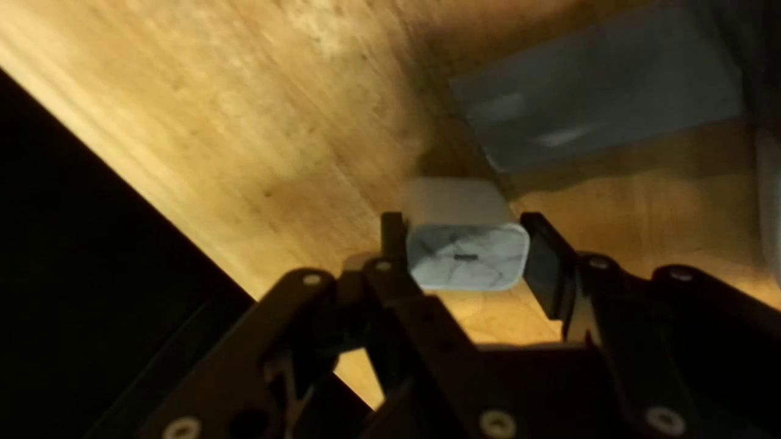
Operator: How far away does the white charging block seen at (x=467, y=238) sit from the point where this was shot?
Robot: 143 mm
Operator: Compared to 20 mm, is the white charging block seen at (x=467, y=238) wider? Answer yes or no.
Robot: yes
